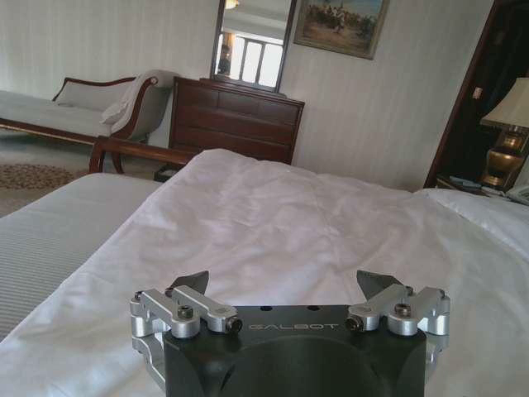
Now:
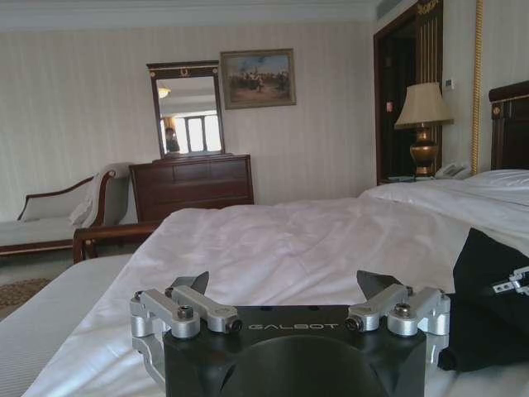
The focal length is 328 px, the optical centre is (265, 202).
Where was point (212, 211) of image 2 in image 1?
[250, 161]
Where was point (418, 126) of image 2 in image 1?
[510, 129]
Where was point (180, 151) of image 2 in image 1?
[230, 76]
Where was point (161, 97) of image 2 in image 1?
[227, 8]
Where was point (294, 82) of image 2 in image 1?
[380, 32]
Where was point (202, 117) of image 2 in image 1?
[264, 44]
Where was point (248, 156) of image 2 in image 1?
[302, 104]
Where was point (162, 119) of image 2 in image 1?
[222, 34]
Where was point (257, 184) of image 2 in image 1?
[301, 136]
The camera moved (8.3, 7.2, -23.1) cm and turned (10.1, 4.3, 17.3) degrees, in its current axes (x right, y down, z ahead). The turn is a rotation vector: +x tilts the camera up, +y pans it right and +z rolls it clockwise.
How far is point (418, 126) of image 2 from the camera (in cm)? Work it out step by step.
Same point in image 1: (510, 129)
Lens distortion: small
Without the rotation = (510, 129) rotated by (-10.1, -4.3, -17.3) degrees = (444, 130)
Parallax in x = 444 - 418 = 26 px
Pixels from centre = 444 - 265 = 179 px
Depth = (focal length * move right - pixels from centre * move ahead) / parallax = (328 * 8.3 - 179 * (-23.1)) / 26 = (2722.4 - (-4134.9)) / 26 = 6857.3 / 26 = 263.7 cm
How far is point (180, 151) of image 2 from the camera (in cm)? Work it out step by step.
Same point in image 1: (230, 76)
Lens distortion: small
Without the rotation = (230, 76) rotated by (-10.1, -4.3, -17.3) degrees = (181, 156)
Parallax in y = 156 - 151 = 5 px, too small to triangulate
Depth: about 357.9 cm
